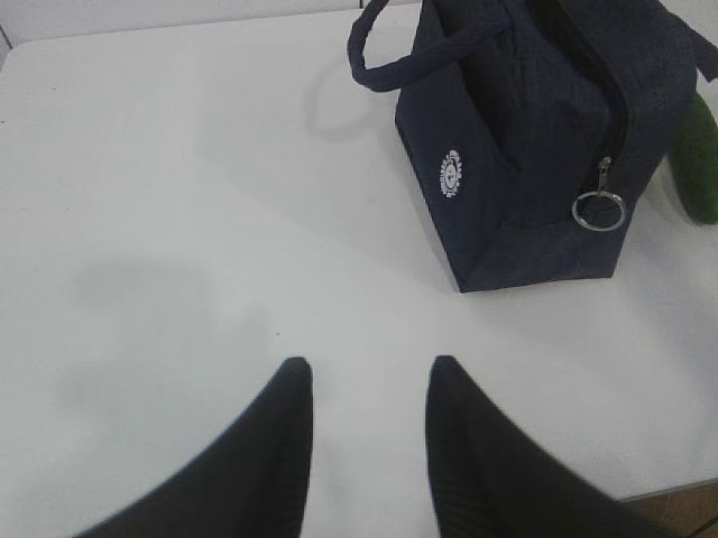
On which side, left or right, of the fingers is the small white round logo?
right

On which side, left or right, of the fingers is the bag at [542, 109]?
right

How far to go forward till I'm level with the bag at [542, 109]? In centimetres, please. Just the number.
19.3

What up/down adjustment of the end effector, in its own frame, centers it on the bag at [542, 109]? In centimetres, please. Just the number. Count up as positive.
3.8

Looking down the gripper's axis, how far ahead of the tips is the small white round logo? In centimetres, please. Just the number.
28.2

